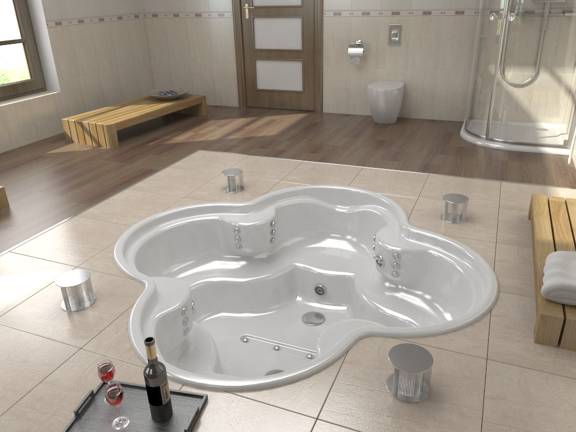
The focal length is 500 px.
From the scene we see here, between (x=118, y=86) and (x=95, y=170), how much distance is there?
85.4 inches

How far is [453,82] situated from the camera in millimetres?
5003

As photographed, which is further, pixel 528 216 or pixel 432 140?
pixel 432 140

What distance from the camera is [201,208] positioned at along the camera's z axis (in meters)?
3.25

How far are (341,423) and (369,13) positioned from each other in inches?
174

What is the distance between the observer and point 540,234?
8.16ft

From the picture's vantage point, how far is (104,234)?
2.93m

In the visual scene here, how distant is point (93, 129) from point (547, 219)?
3.80 metres

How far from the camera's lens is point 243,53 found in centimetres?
576

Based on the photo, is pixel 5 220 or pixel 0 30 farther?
pixel 0 30

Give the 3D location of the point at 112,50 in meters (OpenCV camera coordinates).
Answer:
(-1.98, -1.87, 5.64)

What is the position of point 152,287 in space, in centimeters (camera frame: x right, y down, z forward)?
(-64, 34, 236)

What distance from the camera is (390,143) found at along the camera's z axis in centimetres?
448

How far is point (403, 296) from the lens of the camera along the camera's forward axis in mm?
2909

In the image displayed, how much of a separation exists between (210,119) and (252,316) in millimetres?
2907

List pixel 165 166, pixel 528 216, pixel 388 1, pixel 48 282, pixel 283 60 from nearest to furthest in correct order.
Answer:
pixel 48 282 < pixel 528 216 < pixel 165 166 < pixel 388 1 < pixel 283 60

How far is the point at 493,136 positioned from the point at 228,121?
2675 mm

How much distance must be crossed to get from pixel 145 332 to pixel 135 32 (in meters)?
4.80

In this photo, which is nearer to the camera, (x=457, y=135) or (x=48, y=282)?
(x=48, y=282)

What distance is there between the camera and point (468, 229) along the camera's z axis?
2870mm

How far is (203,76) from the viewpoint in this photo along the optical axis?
19.9 ft

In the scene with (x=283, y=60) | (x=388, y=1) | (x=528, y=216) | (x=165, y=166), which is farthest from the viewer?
(x=283, y=60)

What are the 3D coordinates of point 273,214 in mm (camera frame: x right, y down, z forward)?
(-94, -13, 3263)
